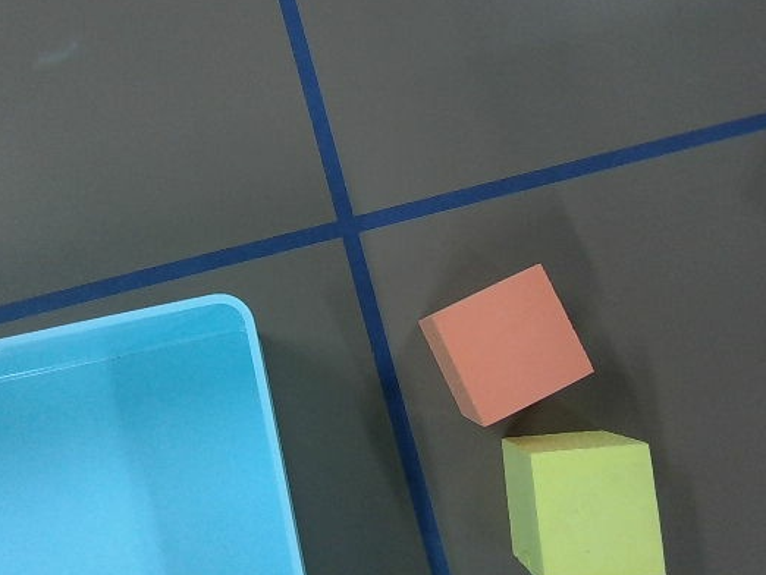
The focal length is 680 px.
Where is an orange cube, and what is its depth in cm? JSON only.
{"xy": [505, 343], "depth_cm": 34.0}
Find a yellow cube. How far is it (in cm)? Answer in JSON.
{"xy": [584, 508], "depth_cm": 33.1}
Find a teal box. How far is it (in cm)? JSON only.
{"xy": [236, 349], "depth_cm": 38.8}
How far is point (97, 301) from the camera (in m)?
0.389
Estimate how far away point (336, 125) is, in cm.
40.8
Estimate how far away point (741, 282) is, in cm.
41.0
